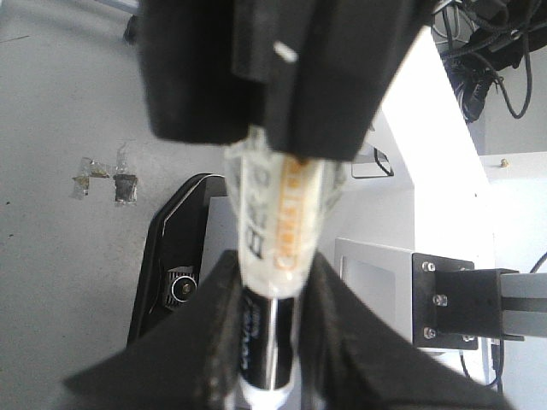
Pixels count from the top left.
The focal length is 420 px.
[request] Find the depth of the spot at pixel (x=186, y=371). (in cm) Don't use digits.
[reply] Six centimetres
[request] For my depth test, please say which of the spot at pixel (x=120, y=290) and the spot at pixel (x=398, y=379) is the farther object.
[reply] The spot at pixel (x=120, y=290)
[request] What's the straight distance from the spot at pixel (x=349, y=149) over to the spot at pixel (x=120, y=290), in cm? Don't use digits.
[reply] Ninety-six centimetres
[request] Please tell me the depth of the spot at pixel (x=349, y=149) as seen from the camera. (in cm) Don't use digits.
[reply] Seven centimetres
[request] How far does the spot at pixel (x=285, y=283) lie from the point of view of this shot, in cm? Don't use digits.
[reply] Nine centimetres
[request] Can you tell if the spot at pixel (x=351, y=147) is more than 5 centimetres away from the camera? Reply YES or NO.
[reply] YES
